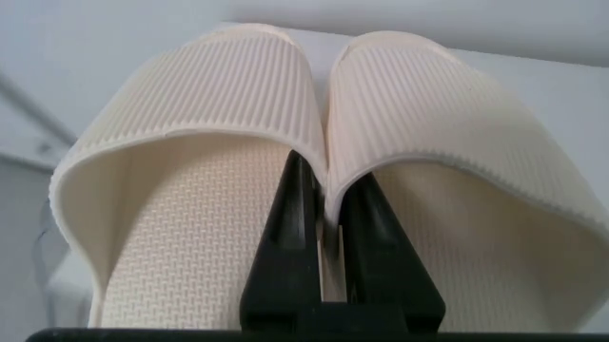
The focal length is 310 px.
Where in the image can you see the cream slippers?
(219,142)

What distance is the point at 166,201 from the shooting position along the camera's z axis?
211mm
